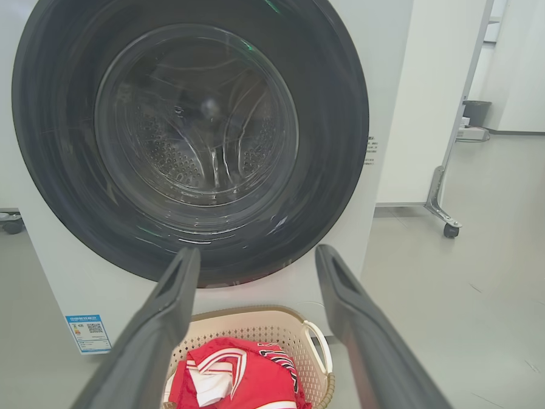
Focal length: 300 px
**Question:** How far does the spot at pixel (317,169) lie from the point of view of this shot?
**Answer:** 46.8 centimeters.

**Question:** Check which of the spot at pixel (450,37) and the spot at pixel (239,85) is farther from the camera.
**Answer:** The spot at pixel (450,37).

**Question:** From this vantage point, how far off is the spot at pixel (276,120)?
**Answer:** 46.4 centimeters.

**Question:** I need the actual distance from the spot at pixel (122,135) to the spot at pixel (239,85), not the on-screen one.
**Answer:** 20.0 centimeters.

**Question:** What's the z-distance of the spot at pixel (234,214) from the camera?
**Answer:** 52.0 centimeters.

